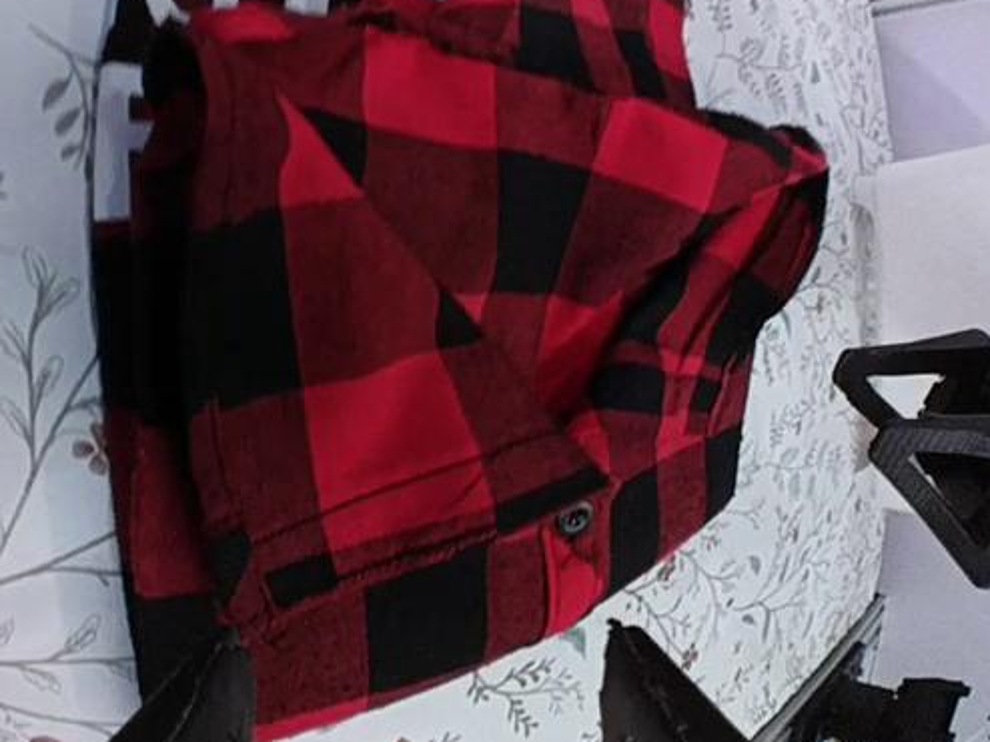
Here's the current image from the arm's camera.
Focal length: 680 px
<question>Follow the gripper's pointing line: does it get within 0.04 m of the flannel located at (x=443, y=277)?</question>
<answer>Yes.</answer>
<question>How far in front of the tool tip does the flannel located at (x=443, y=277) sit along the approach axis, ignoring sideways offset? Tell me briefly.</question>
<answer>Roughly 0.094 m ahead of the tips.</answer>
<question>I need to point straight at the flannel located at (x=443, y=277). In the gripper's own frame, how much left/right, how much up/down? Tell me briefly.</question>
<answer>It's 0.004 m to the right and 0.022 m up.</answer>
